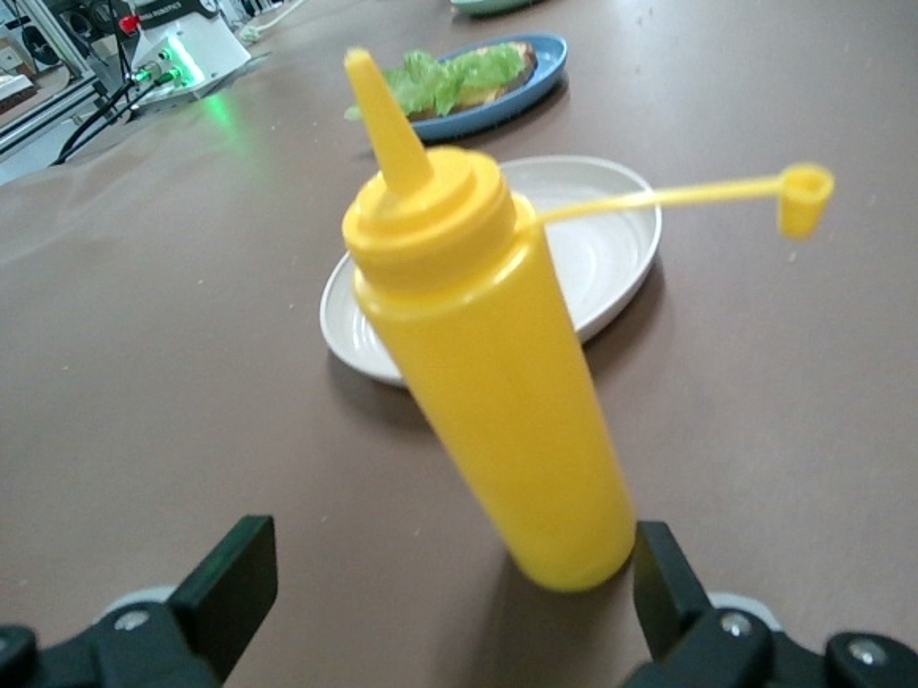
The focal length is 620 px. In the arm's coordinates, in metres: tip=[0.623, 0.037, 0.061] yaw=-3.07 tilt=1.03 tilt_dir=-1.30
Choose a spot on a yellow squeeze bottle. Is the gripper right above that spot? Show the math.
Yellow squeeze bottle: pixel (457, 290)
Spot straight below the gripper: (530, 630)
Gap right in the image ≈ 0.025 m (as if seen from straight overhead; perspective puts the point's pixel left of the landing spot)
Gap up in the image ≈ 0.010 m
Image right, in the arm's axes = (cos(yaw), sin(yaw)) = (cos(-3.07), sin(-3.07)) = (-0.997, -0.072)
Image up, in the arm's axes = (-sin(yaw), cos(yaw)) = (0.072, -0.997)
Move = gap right × image right + gap up × image up = 0.025 × (-0.997, -0.072) + 0.010 × (0.072, -0.997) = (-0.024, -0.012) m
New position = tip + move = (0.623, 0.037) + (-0.024, -0.012) = (0.599, 0.025) m
Distance to move = √((-0.024)² + (-0.012)²) = 0.027 m
Lined up (within 0.02 m)? 0.027 ≥ 0.02, so no
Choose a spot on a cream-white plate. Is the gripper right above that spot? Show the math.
Cream-white plate: pixel (601, 252)
Spot straight below the gripper: (530, 630)
Gap right in the image ≈ 0.052 m
Gap up in the image ≈ 0.193 m
Image right, in the arm's axes = (cos(yaw), sin(yaw)) = (cos(-3.07), sin(-3.07)) = (-0.997, -0.072)
Image up, in the arm's axes = (-sin(yaw), cos(yaw)) = (0.072, -0.997)
Move = gap right × image right + gap up × image up = 0.052 × (-0.997, -0.072) + 0.193 × (0.072, -0.997) = (-0.038, -0.196) m
New position = tip + move = (0.623, 0.037) + (-0.038, -0.196) = (0.585, -0.159) m
Distance to move = √((-0.038)² + (-0.196)²) = 0.200 m
Lined up (within 0.02 m)? 0.200 ≥ 0.02, so no
